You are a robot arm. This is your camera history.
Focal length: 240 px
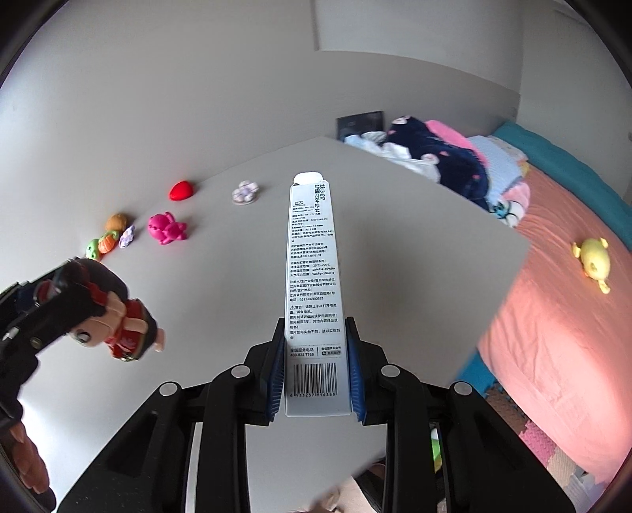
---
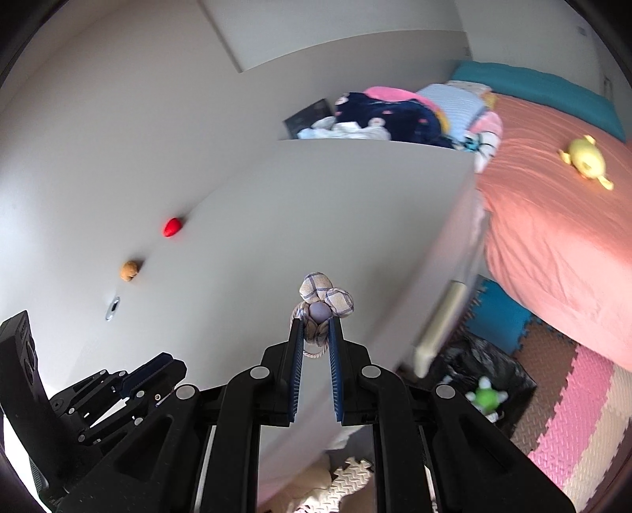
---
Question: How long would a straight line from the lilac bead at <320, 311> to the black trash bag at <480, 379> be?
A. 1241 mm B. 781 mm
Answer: B

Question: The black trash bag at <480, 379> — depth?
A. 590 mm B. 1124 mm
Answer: A

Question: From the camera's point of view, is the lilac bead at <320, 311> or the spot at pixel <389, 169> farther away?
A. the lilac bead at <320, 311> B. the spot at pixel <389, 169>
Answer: B

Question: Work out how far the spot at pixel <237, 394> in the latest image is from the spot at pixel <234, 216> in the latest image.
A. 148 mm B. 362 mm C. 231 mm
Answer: B

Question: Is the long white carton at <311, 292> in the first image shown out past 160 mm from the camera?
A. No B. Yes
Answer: A

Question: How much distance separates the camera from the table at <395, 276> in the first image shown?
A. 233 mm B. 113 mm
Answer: A

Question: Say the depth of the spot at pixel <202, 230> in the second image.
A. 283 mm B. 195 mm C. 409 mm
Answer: C

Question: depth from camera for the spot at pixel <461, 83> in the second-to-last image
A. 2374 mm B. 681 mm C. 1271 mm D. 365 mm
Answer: B

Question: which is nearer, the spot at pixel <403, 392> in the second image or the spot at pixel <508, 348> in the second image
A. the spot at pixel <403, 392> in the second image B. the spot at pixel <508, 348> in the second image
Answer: A

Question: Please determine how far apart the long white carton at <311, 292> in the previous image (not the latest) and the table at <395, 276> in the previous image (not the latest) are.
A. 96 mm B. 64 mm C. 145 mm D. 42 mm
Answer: C

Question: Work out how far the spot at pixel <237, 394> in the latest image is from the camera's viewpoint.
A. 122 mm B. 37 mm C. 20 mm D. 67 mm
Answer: D

